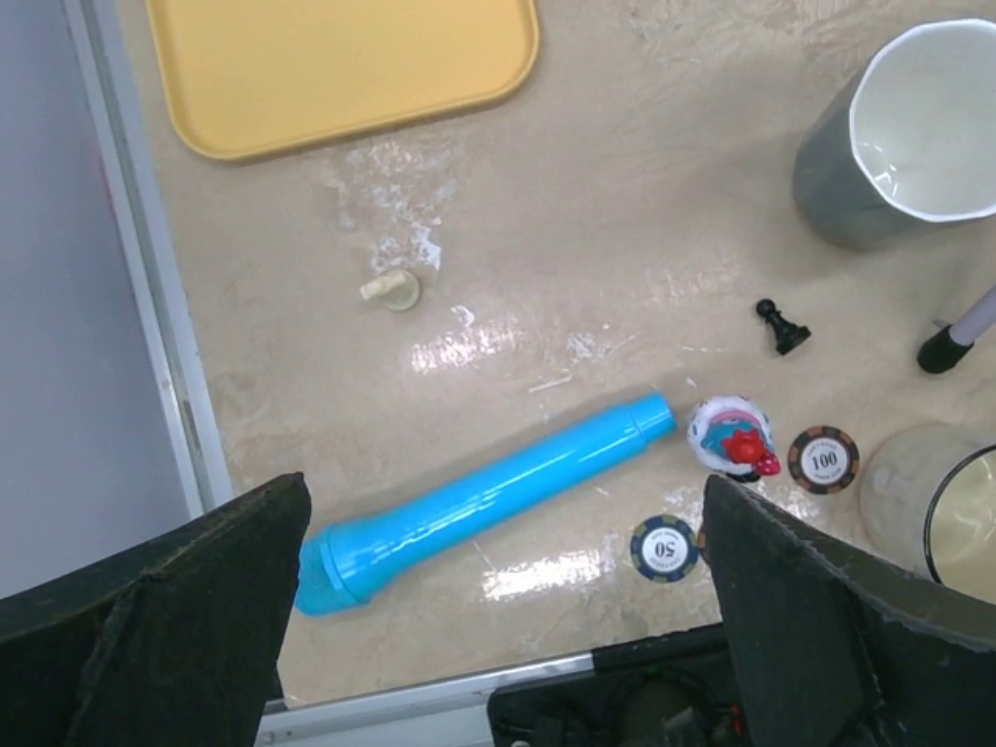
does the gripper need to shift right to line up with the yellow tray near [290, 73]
no
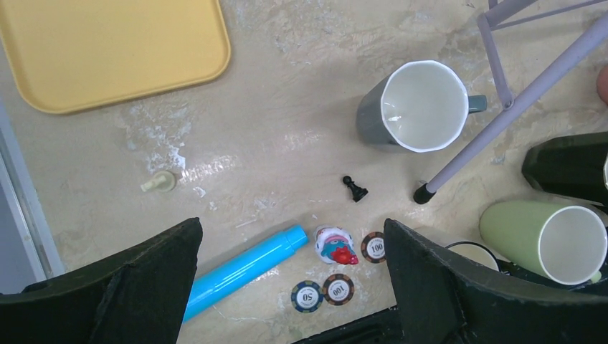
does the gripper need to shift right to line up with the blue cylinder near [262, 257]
no
